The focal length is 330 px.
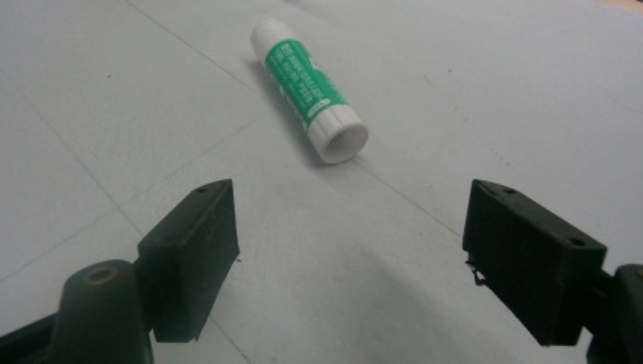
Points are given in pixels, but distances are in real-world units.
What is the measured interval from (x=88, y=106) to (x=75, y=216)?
0.069 meters

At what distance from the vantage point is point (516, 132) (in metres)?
0.188

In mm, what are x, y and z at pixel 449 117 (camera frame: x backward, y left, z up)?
(-191, -75, 37)

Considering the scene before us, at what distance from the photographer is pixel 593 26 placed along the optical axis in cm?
26.6

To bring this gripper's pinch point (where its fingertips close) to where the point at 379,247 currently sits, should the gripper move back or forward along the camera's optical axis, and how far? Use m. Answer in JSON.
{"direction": "forward", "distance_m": 0.028}

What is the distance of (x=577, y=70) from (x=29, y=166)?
0.332 meters

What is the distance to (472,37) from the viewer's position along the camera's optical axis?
9.59 inches

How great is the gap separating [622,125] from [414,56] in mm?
132

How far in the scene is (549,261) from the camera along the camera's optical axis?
6.8 cm

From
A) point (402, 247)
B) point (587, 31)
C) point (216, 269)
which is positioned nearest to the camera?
point (216, 269)

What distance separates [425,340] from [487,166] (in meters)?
0.097

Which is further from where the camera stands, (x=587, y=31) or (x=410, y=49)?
(x=587, y=31)

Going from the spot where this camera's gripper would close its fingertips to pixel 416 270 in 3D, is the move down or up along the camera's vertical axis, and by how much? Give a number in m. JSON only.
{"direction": "down", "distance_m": 0.030}

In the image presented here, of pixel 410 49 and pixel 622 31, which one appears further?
pixel 622 31

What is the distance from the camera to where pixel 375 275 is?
5.26 inches

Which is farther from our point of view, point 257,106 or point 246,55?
point 246,55

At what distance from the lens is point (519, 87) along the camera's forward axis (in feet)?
0.698

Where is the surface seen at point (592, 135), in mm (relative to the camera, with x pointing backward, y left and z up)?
(-192, -159, 27)

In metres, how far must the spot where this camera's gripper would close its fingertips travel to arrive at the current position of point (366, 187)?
0.048

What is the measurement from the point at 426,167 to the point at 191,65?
0.497 ft

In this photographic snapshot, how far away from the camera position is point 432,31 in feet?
0.801

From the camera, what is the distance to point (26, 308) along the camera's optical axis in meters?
0.118

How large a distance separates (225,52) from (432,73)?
135 millimetres

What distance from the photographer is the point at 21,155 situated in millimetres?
156

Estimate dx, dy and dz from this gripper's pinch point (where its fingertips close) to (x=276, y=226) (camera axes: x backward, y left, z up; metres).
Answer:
(-0.031, 0.028, -0.013)

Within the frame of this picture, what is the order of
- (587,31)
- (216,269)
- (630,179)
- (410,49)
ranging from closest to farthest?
(216,269) < (630,179) < (410,49) < (587,31)

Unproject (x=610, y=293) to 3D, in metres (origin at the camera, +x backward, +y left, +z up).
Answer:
(-0.063, -0.056, -0.022)
